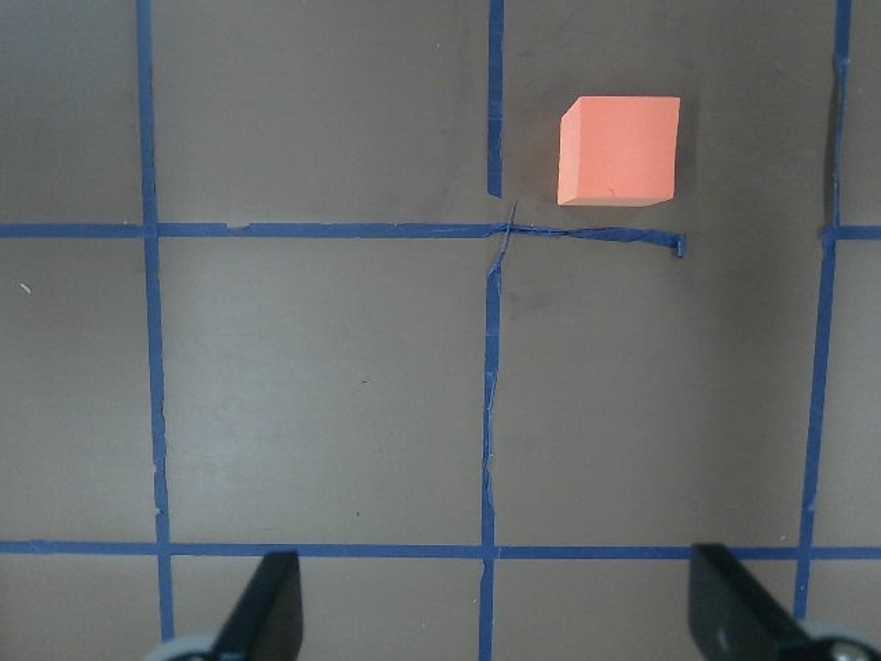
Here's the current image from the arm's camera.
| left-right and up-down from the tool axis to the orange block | Right by 0.091 m, then up by 0.151 m. |
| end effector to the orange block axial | 0.245 m. |
